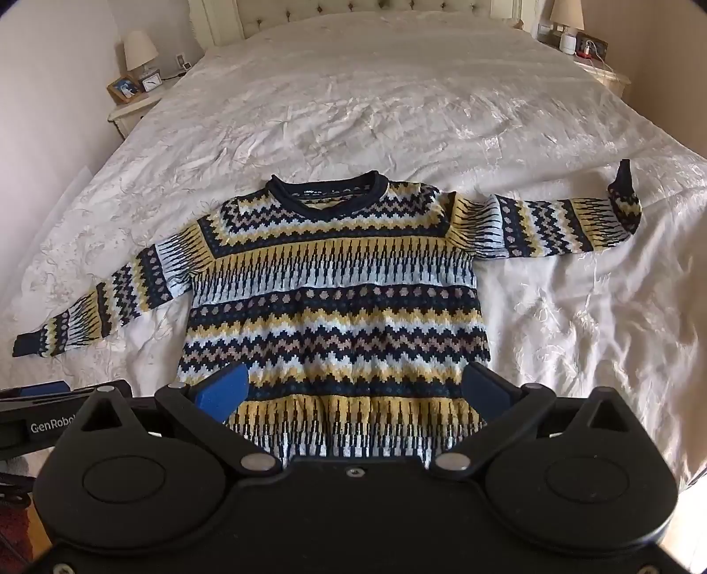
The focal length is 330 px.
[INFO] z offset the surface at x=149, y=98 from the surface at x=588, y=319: 80.0 centimeters
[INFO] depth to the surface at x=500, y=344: 36.8 centimeters
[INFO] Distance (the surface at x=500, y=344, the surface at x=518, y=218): 21.1 centimeters
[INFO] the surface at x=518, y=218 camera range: 45.5 centimeters
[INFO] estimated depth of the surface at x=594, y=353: 33.9 centimeters
